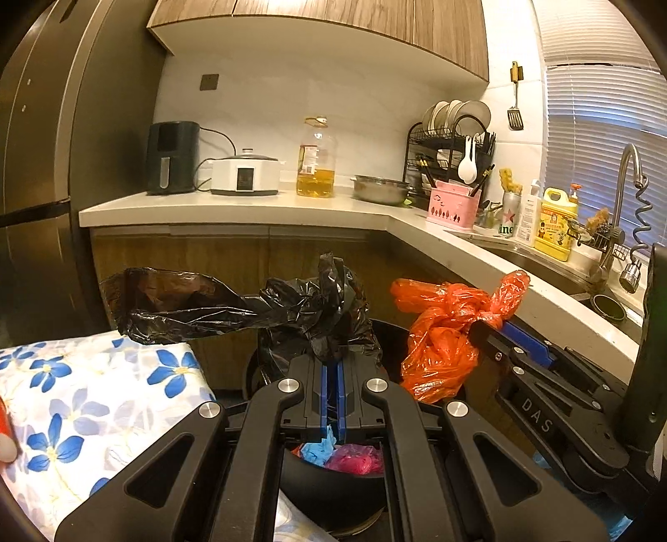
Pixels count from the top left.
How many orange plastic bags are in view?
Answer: There is one orange plastic bag.
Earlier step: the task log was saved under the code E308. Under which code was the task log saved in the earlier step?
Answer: Code E308
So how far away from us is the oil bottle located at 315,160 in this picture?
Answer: The depth is 95.6 centimetres.
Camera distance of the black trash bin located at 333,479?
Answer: Its depth is about 13.6 centimetres.
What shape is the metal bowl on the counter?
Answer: The metal bowl is round.
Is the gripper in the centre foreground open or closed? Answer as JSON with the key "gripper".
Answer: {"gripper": "closed"}
